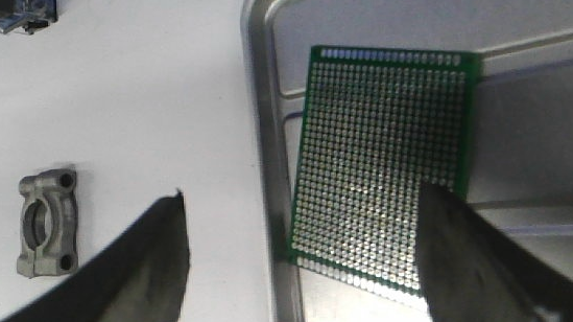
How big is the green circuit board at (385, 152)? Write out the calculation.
Actual size: about 7.8 cm
Edges: (369, 290), (397, 50)
Size in pixels = sqrt((397 - 369)^2 + (290 - 50)^2) = 242 px
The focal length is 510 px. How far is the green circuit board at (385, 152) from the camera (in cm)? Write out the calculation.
Depth = focal length * actual size / size in pixels = 510 * 7.8 / 242 = 16.4 cm
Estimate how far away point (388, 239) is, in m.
0.165
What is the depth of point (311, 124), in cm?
18.5
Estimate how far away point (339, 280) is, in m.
0.175
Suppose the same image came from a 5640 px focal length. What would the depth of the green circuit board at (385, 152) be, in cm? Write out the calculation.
Depth = focal length * actual size / size in pixels = 5640 * 7.8 / 242 = 181.8 cm
